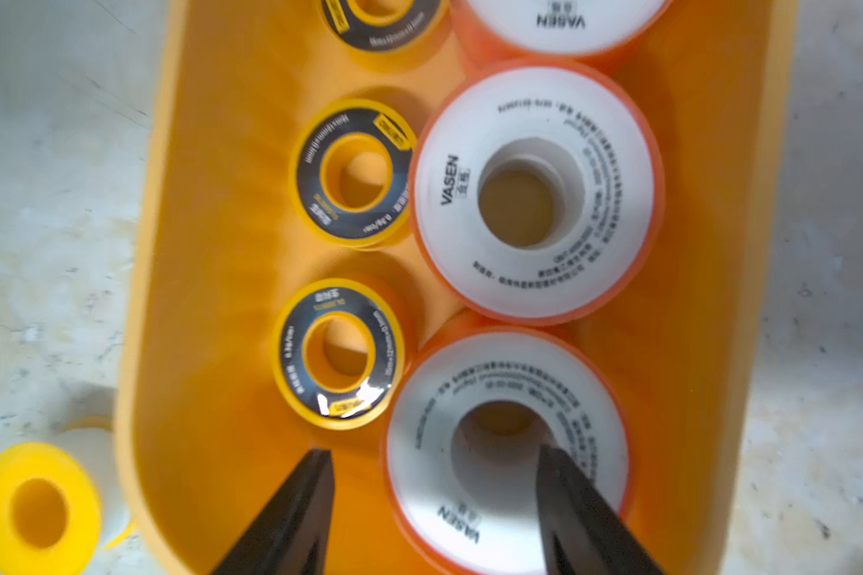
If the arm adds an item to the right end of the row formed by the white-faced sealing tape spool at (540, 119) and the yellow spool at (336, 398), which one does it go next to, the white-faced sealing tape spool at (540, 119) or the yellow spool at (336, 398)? the white-faced sealing tape spool
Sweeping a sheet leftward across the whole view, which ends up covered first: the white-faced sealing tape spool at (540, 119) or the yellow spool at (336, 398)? the white-faced sealing tape spool
